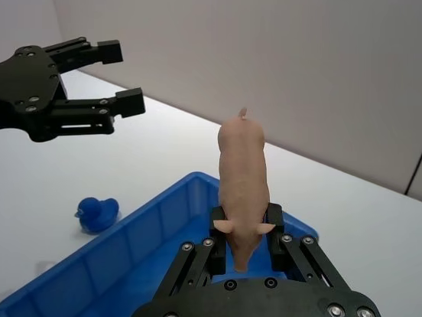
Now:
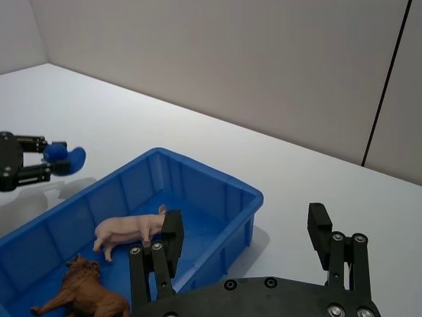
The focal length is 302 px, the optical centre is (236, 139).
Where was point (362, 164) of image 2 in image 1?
[405, 193]
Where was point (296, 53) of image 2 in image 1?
[342, 74]
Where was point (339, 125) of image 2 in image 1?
[385, 152]
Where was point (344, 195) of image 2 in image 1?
[392, 230]
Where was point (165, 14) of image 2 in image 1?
[200, 25]
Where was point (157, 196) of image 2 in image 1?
[193, 223]
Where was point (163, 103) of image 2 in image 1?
[191, 117]
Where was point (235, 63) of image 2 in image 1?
[273, 80]
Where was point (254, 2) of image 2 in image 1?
[299, 19]
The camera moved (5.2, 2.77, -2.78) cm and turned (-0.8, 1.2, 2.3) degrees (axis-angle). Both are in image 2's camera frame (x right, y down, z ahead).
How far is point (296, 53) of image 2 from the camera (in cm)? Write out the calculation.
Same point in image 1: (342, 74)
Lens distortion: small
With the camera's turn undone = (342, 74) rotated by (0.8, -1.2, -2.3) degrees = (333, 66)
Disparity in x = 333 - 296 = 37 px
Pixels from centre = 333 - 236 = 97 px
Depth = (focal length * move right - pixels from centre * move ahead) / disparity = (302 * 5.2 - 97 * (-2.78)) / 37 = (1570.4 - (-269.66)) / 37 = 1840.06 / 37 = 49.7 cm
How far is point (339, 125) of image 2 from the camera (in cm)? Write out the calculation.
Same point in image 1: (385, 152)
Lens distortion: small
With the camera's turn undone = (385, 152) rotated by (0.8, -1.2, -2.3) degrees = (377, 142)
Disparity in x = 377 - 339 = 38 px
Pixels from centre = 377 - 236 = 141 px
Depth = (focal length * move right - pixels from centre * move ahead) / disparity = (302 * 5.2 - 141 * (-2.78)) / 38 = (1570.4 - (-391.98)) / 38 = 1962.38 / 38 = 51.6 cm
